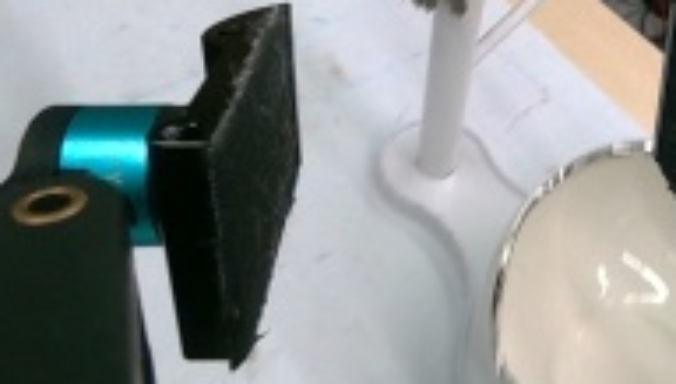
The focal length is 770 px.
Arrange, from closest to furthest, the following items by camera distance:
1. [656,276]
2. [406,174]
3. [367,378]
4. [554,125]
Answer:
1. [656,276]
2. [367,378]
3. [406,174]
4. [554,125]

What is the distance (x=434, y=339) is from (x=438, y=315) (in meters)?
0.01

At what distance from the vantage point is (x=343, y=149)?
1.366ft

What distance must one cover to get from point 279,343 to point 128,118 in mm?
277

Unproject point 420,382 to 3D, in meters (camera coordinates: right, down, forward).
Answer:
(0.037, 0.082, 0.341)

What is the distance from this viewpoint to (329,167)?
40.9 cm

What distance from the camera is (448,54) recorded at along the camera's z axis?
0.32 meters

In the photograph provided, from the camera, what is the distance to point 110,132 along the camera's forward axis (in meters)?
0.08

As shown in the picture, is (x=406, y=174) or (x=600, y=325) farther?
(x=406, y=174)

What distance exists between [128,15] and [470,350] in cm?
29.6

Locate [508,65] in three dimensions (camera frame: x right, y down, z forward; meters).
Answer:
(0.104, -0.076, 0.451)

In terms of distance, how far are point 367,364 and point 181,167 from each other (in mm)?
281

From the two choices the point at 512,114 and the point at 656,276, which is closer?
the point at 656,276

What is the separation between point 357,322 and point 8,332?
30.2cm

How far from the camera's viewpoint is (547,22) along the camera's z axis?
0.48m

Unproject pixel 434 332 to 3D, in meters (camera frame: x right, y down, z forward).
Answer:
(0.045, 0.063, 0.353)

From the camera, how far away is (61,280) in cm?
6.5

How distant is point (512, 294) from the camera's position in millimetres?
279

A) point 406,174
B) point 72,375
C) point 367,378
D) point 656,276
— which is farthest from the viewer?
point 406,174

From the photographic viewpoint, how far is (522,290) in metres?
0.28

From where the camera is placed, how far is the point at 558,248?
11.73 inches

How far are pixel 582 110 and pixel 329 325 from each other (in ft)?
0.63

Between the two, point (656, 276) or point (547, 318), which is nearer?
point (547, 318)
